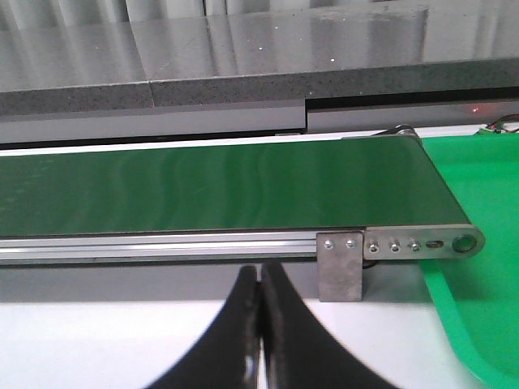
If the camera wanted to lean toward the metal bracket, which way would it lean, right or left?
right
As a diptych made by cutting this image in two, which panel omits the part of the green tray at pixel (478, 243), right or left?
left
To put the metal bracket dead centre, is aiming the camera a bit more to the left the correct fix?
no
